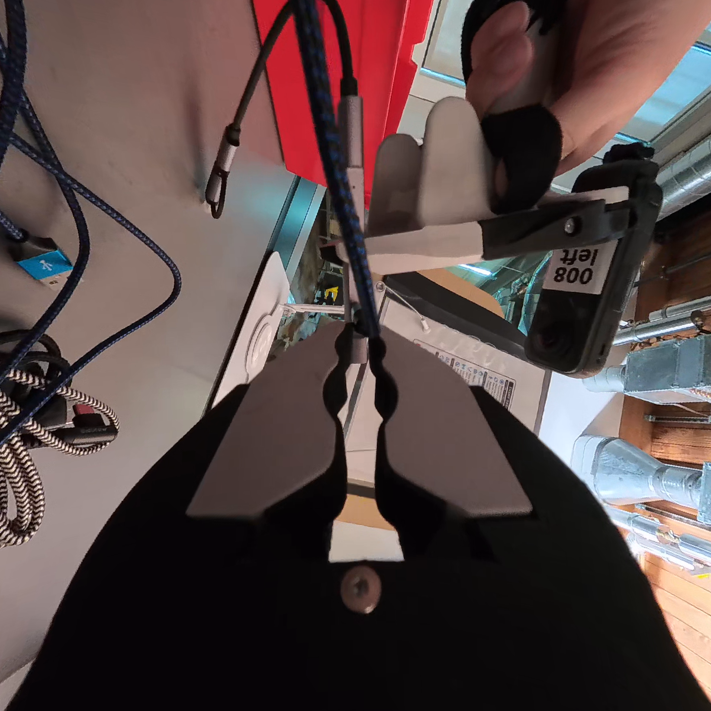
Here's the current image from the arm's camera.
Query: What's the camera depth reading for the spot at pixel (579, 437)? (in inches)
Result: 109.4 inches
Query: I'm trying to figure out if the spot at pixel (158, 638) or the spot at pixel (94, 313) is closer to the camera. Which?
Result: The spot at pixel (158, 638)
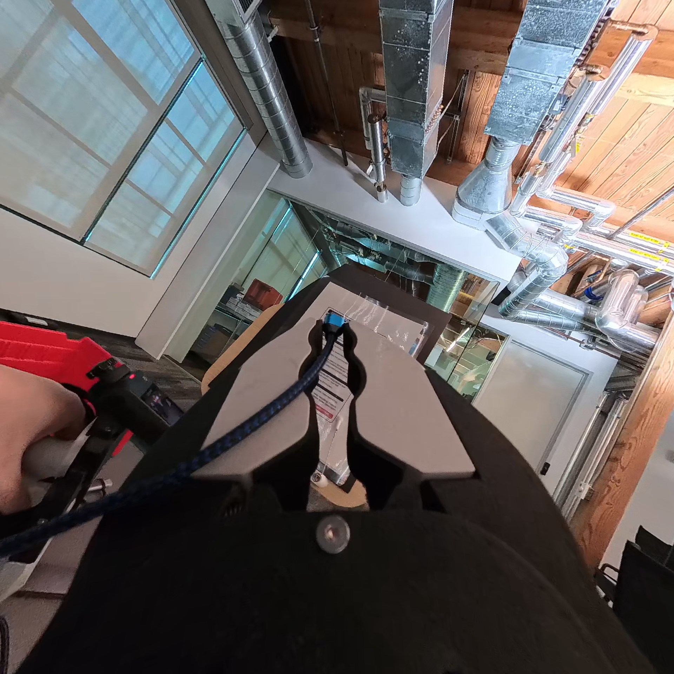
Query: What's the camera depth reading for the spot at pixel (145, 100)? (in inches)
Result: 94.9 inches
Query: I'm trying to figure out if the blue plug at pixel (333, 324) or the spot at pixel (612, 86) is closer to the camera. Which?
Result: The blue plug at pixel (333, 324)
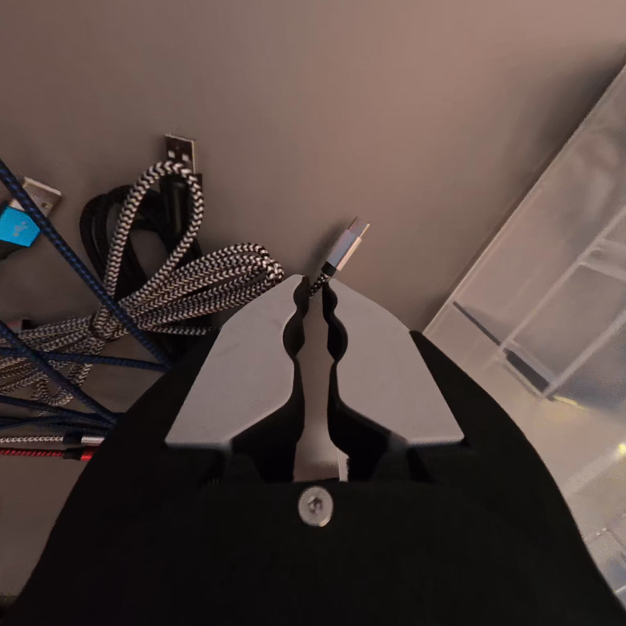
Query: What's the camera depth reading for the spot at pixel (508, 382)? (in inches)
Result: 4.6 inches
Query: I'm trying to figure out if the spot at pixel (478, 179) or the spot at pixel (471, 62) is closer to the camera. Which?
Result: The spot at pixel (471, 62)
